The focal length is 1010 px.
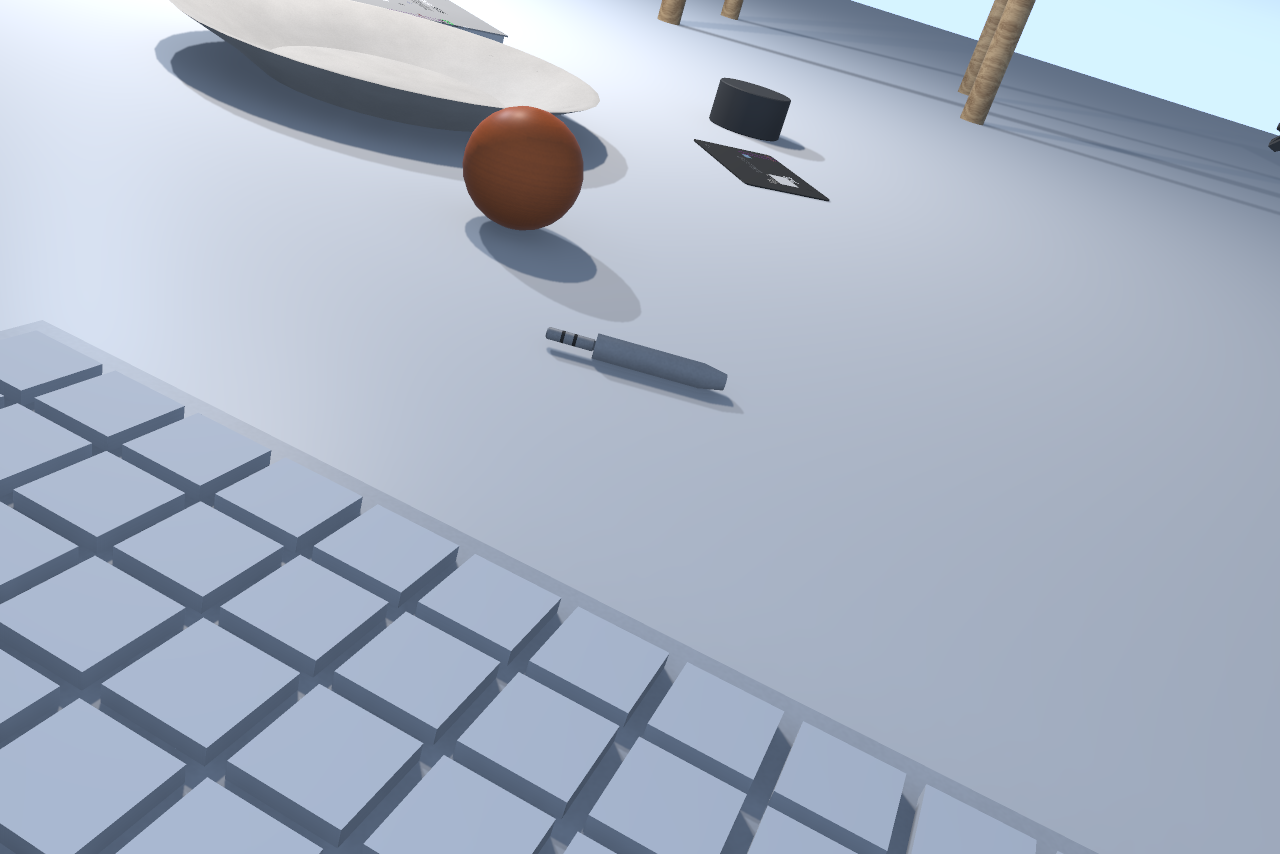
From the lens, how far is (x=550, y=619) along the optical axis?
0.157m

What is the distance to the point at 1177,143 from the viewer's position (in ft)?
6.112

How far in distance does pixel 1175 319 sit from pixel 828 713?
45.2cm

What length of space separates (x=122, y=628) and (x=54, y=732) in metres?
0.018

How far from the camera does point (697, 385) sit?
28.3 centimetres

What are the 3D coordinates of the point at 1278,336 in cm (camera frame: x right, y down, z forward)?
(36.3, -5.1, 57.2)

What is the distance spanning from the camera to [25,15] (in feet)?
1.443

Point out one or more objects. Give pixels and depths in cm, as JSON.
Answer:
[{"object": "plate", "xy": [389, 61], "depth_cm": 54.6}, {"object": "plug", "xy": [644, 359], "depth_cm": 28.0}]

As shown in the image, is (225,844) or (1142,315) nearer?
(225,844)

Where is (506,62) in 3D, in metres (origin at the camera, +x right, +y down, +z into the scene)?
(-0.075, -0.205, 0.568)

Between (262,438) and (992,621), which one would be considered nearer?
(262,438)

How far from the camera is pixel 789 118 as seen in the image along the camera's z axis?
31.31 inches

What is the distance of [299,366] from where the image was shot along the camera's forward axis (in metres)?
0.235

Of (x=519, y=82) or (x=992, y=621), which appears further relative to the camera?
(x=519, y=82)

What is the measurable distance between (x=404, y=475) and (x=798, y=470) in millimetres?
103

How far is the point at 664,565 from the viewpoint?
0.204 meters

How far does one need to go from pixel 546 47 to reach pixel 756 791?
0.726 metres

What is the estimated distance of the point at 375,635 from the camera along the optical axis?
0.471ft
